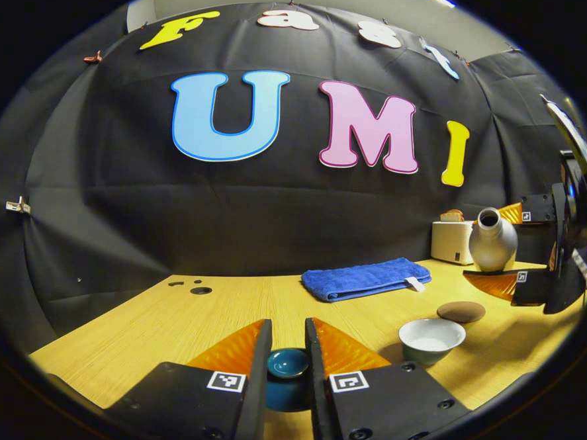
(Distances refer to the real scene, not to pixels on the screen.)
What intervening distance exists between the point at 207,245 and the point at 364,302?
0.439 metres

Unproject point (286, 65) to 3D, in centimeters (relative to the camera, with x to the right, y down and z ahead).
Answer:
(-1.4, -52.1, 46.7)

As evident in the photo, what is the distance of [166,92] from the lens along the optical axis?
1.320ft

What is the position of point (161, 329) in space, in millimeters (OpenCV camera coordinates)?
(-210, 200, 247)

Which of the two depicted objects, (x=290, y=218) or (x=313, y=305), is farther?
(x=290, y=218)

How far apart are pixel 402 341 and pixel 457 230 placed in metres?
0.643

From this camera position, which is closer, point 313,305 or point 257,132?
point 313,305

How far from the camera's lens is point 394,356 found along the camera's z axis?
0.635 ft

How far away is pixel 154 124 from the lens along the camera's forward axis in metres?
0.420

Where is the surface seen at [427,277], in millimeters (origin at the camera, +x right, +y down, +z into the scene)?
(371, 178, 481)

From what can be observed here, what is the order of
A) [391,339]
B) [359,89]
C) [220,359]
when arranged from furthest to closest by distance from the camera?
[359,89], [391,339], [220,359]

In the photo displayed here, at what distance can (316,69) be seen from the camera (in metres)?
0.486

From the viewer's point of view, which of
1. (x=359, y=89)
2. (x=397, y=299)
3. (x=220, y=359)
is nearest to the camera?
(x=220, y=359)

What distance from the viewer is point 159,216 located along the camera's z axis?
0.493 metres

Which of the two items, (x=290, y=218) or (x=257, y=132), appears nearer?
(x=257, y=132)

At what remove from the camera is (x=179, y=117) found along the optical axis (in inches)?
17.02

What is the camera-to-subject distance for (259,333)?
111 millimetres

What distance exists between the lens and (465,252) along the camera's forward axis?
55.1cm

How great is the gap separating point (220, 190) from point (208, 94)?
30.4cm

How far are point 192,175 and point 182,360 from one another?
46.9 centimetres

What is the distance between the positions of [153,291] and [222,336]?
28.9 centimetres

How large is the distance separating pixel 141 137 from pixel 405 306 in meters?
0.779

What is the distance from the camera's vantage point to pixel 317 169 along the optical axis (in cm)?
56.2
